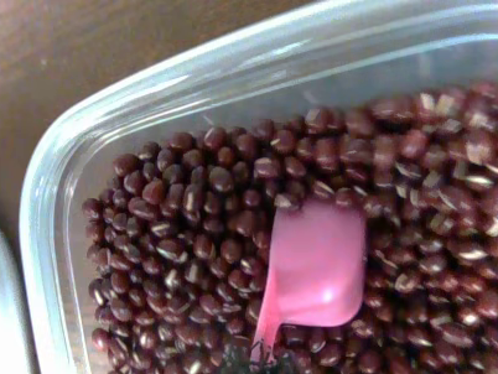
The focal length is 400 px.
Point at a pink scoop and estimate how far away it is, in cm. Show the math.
Pixel: (316, 255)
Edge pixels: (269, 272), (361, 288)
Span in pixels = √((361 - 269)² + (288 - 272)²) = 93 px
Physical span ≈ 2.5 cm
Distance from the camera = focal length × physical span / span in pixels = 400 × 2.5 / 93 = 10.8 cm
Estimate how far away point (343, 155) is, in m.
0.10
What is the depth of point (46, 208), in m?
0.12
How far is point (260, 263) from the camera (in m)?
0.11
